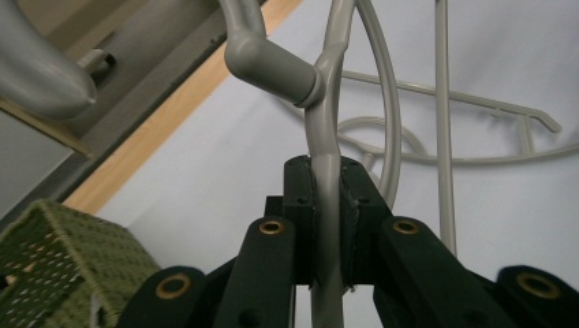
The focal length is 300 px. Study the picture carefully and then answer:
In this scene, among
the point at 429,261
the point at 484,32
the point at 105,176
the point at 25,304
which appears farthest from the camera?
the point at 105,176

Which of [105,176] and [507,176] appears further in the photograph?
[105,176]

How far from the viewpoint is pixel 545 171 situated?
0.990 feet

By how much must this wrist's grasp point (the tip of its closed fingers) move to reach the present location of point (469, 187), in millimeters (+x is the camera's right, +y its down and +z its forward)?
(181, 18, 201)

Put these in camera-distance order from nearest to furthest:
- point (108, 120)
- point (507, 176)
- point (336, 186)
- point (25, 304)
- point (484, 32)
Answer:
point (336, 186) → point (507, 176) → point (25, 304) → point (484, 32) → point (108, 120)

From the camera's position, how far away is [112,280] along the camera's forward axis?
0.260 meters

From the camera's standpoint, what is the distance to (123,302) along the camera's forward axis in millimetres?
244

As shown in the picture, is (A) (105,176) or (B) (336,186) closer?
(B) (336,186)

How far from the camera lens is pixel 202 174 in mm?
411

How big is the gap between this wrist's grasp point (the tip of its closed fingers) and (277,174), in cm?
26.9

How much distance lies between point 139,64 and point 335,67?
180.2 cm

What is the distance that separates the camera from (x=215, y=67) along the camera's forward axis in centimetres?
53.7

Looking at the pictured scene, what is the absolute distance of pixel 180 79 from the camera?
1.468 meters

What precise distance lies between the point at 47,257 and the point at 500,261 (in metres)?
0.478

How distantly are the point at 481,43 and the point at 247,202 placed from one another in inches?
14.78

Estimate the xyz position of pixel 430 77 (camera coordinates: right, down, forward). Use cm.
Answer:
(18.7, -11.5, 39.1)

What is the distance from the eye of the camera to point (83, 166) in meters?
1.368

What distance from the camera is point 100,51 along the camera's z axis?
1600mm

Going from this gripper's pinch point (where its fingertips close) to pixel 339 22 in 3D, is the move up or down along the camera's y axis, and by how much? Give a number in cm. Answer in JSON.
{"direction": "up", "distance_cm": 6.0}

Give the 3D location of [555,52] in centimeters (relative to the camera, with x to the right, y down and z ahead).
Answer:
(32.4, -13.6, 36.0)

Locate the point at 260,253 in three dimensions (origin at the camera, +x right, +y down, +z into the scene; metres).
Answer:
(-0.006, 0.019, 0.063)

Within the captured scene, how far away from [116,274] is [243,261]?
0.906 ft

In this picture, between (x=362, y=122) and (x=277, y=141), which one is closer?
(x=362, y=122)

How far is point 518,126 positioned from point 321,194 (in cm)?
33.4

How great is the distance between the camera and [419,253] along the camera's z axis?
0.206 feet

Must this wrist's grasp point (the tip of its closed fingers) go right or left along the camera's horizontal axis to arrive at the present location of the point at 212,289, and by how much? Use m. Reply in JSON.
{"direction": "left", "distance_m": 0.026}

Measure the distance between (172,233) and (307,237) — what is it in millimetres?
346
